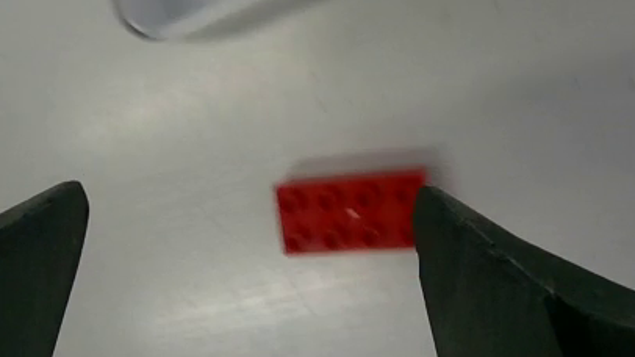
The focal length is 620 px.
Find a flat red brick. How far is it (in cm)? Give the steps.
Pixel: (351, 212)
Edges: (349, 174), (353, 251)
Span in pixels = sqrt((353 - 349)^2 + (251 - 174)^2) = 77 px
Actual span ≈ 3.2 cm
Distance from the camera = focal length * actual span / span in pixels = 620 * 3.2 / 77 = 25.8 cm
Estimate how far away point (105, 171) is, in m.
0.312
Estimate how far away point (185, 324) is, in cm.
30.9
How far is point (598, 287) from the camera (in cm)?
8.7
